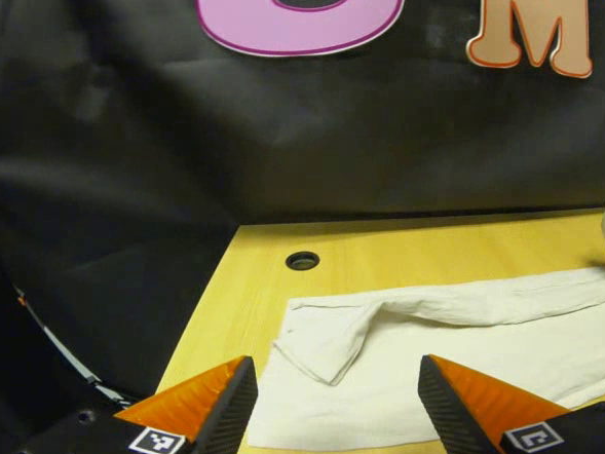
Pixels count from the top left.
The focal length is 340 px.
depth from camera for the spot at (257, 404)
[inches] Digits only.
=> 10.5
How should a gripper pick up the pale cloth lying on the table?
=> Pinch a raised fold or a loose corner and lift it gently.
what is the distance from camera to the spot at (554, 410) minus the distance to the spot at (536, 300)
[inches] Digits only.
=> -10.4
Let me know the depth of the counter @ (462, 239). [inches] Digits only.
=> 20.6
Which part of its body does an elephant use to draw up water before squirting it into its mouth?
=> An elephant uses its trunk to draw up water.
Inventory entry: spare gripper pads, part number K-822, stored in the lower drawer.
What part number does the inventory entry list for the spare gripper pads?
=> K-822
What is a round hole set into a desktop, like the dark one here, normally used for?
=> It is normally used to pass cables through the desk.
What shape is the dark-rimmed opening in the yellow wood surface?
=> Round
